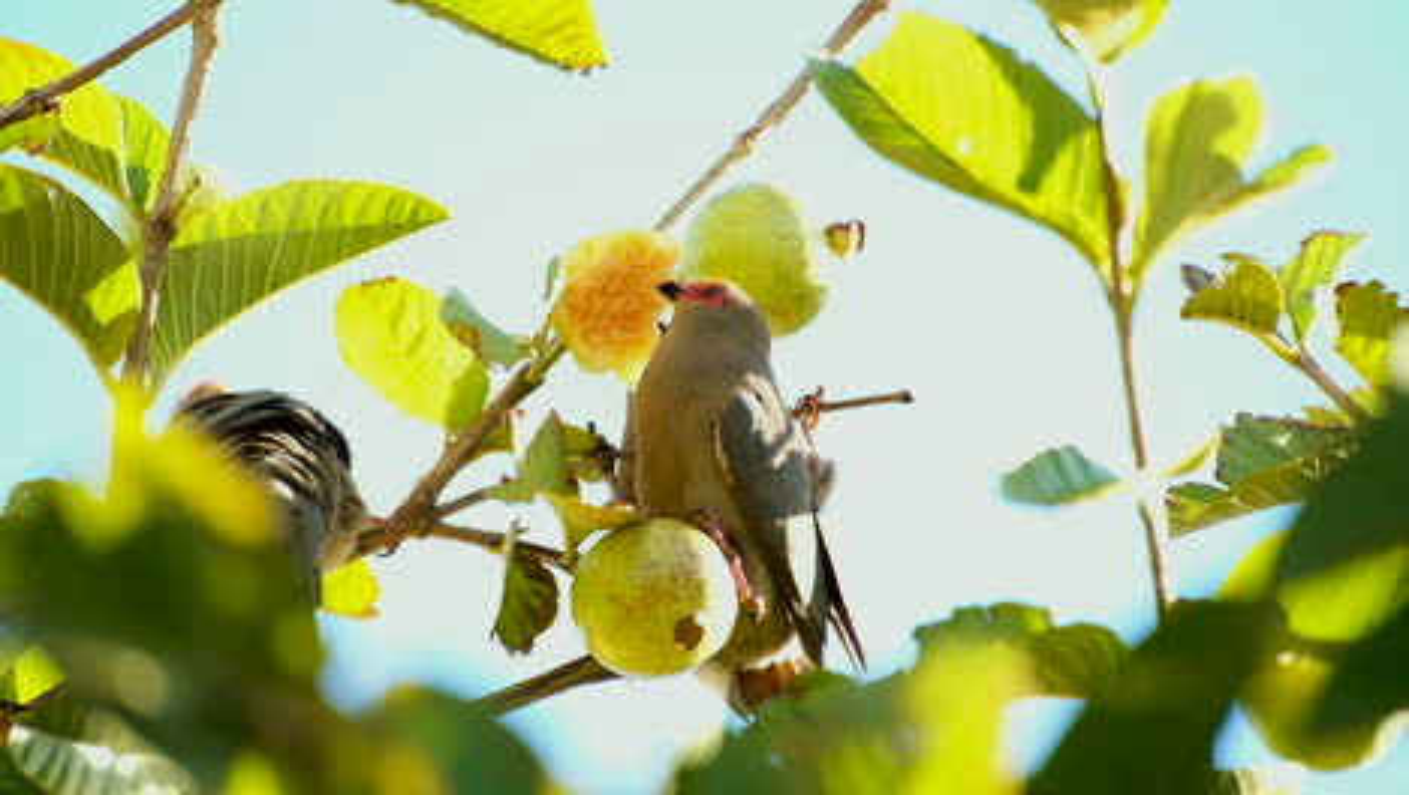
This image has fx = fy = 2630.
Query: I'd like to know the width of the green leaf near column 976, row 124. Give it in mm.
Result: approx. 46 mm
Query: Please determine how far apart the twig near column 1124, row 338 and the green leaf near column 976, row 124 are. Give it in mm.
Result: approx. 83 mm
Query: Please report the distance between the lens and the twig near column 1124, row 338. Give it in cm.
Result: approx. 79.3 cm
